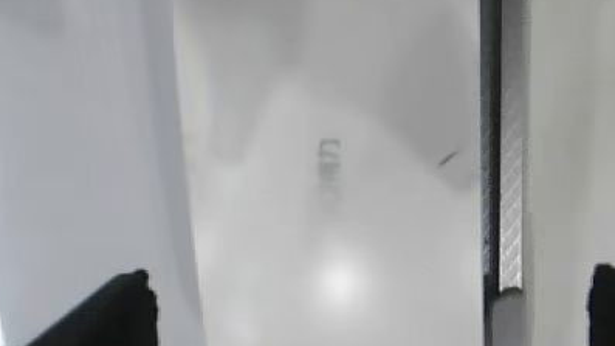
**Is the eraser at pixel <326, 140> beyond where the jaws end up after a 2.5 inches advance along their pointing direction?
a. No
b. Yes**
a. No

